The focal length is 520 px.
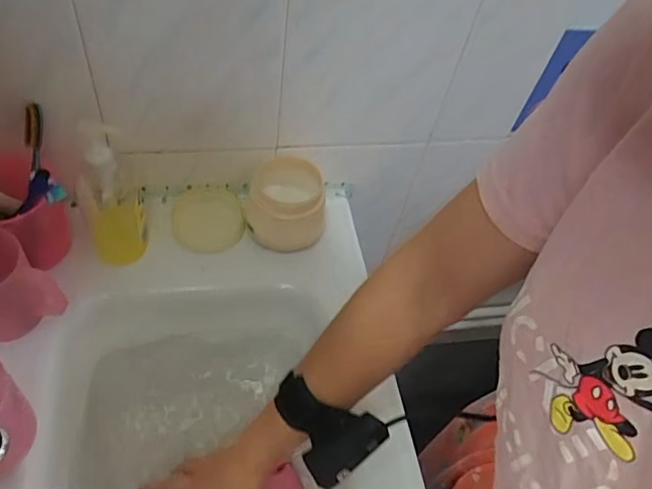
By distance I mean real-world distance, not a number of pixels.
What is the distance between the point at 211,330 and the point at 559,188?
443 millimetres

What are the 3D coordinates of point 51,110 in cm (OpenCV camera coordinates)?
(-29.2, -14.3, 53.6)

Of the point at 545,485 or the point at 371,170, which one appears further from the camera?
the point at 371,170

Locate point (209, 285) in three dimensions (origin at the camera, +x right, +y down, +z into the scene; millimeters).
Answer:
(-139, 49, 610)

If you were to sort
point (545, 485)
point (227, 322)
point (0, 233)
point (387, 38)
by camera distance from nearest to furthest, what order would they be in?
point (545, 485)
point (0, 233)
point (387, 38)
point (227, 322)

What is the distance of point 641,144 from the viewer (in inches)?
9.14

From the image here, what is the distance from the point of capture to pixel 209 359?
2.023 feet

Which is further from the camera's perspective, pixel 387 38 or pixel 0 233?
pixel 387 38

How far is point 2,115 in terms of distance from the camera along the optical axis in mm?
527

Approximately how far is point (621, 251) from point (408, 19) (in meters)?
0.393

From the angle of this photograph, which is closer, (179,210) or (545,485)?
(545,485)

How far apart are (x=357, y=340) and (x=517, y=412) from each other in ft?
0.470

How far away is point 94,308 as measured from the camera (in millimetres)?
577

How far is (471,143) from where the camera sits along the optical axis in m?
0.688

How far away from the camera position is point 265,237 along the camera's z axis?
2.049ft

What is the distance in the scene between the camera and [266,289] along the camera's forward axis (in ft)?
2.033

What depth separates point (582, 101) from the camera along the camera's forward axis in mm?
264

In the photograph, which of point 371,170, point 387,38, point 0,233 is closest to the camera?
point 0,233

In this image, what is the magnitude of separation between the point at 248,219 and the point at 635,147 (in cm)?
45.5

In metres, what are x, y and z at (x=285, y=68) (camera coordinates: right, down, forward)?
(-0.044, -0.187, 0.563)

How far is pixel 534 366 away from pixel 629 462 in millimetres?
59

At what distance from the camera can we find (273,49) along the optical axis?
585 millimetres

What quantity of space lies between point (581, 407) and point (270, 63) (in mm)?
447
